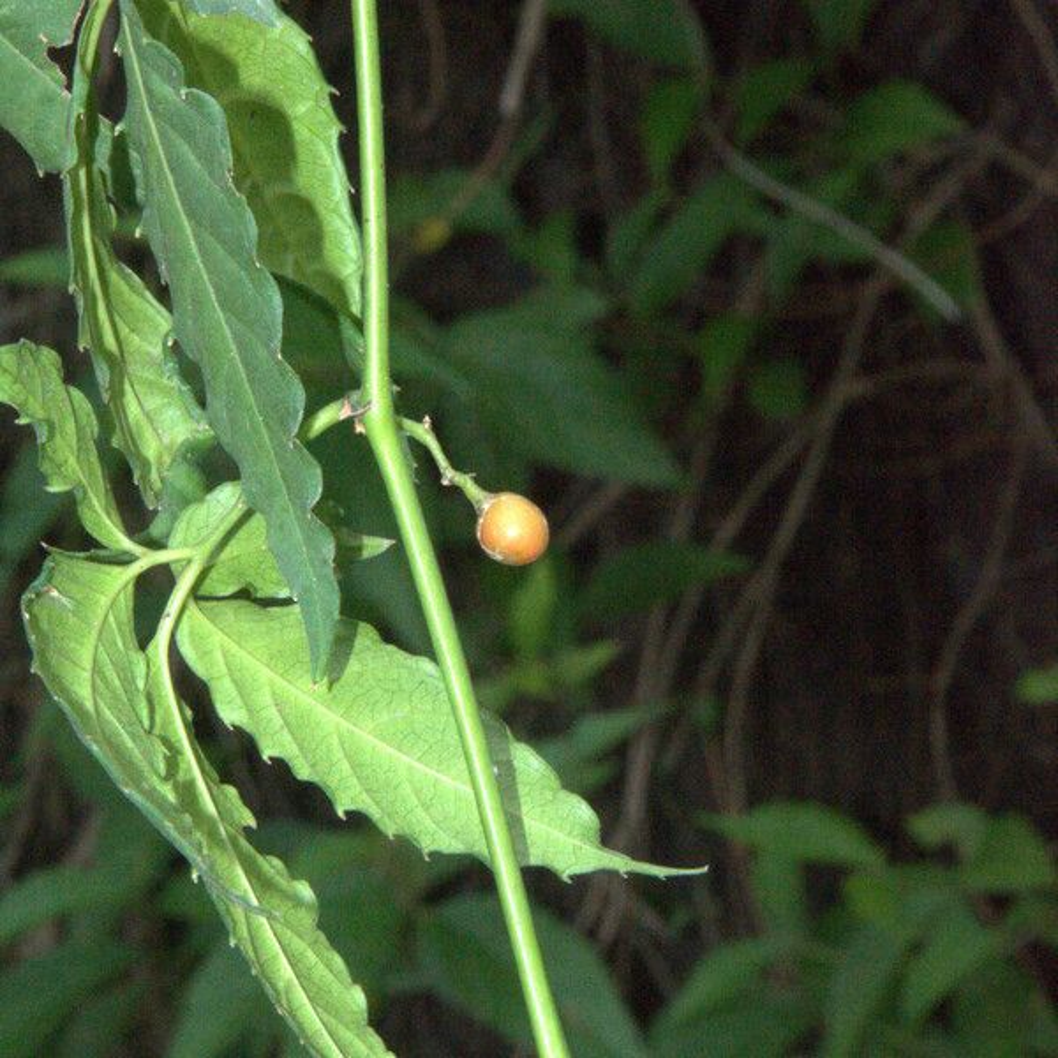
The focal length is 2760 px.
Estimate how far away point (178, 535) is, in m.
0.373
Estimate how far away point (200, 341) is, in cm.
33.0
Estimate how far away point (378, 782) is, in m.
0.366
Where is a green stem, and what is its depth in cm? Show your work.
Pixel: (443, 462)
Edges: (404, 418), (484, 505)
Size in pixels = √((484 − 404)² + (505 − 418)²) = 118 px
Physical size ≈ 1.6 cm
Depth = focal length × physical size ÷ size in pixels = 2760 × 1.6 ÷ 118 = 37.4 cm
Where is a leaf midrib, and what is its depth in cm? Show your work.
Pixel: (216, 304)
Edges: (126, 34), (311, 568)
Size in pixels = √((311 − 126)² + (568 − 34)²) = 565 px
Physical size ≈ 6.7 cm
Depth = focal length × physical size ÷ size in pixels = 2760 × 6.7 ÷ 565 = 32.7 cm
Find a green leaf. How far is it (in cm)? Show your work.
Pixel: (383, 736)
Edges: (182, 623), (672, 873)
Size in pixels = √((672 − 182)² + (873 − 623)²) = 550 px
Physical size ≈ 7.3 cm
Depth = focal length × physical size ÷ size in pixels = 2760 × 7.3 ÷ 550 = 36.6 cm
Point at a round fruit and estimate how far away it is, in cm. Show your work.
Pixel: (512, 529)
Edges: (489, 498), (535, 559)
Size in pixels = √((535 − 489)² + (559 − 498)²) = 76 px
Physical size ≈ 1.1 cm
Depth = focal length × physical size ÷ size in pixels = 2760 × 1.1 ÷ 76 = 39.9 cm
